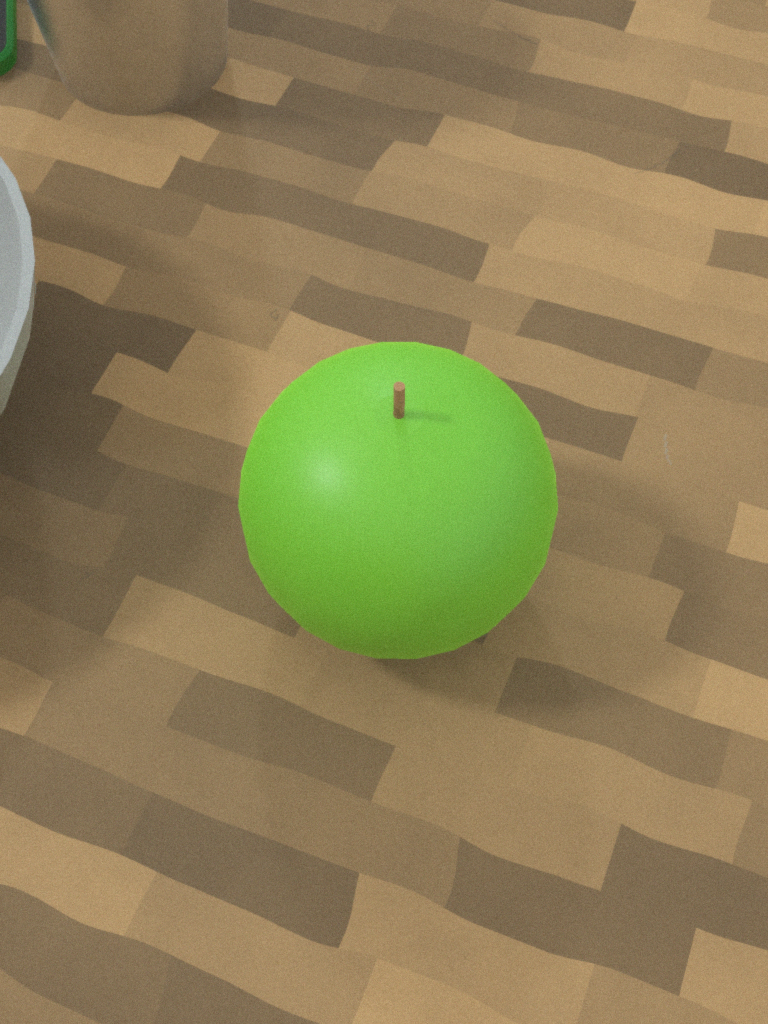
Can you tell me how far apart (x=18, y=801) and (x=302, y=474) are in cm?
10.9

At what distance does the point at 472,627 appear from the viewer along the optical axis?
278 mm

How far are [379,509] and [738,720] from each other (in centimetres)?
11.4

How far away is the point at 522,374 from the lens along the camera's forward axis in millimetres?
361

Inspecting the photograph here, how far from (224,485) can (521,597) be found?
9.9 centimetres

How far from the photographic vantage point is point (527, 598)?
0.322 metres

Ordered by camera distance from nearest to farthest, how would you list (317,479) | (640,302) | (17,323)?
(317,479), (17,323), (640,302)

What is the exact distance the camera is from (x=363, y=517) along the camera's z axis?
259mm

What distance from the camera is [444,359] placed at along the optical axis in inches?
11.05

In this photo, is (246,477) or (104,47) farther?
(104,47)

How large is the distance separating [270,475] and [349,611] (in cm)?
3.5

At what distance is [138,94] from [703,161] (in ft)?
0.632

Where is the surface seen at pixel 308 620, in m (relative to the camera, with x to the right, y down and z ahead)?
(-0.018, 0.025, 0.280)

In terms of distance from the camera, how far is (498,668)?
311 mm

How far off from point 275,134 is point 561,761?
23.8 centimetres

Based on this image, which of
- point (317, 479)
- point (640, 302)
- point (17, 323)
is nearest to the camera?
point (317, 479)

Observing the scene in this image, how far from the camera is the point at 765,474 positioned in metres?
0.342

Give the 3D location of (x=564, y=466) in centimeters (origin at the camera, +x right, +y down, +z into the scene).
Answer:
(5.1, -1.3, 34.4)

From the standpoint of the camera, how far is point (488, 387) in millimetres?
278

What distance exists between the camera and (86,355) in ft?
1.199

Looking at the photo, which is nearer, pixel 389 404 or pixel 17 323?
pixel 389 404

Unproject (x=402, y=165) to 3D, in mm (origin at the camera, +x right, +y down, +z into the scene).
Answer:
(6, -117, 407)
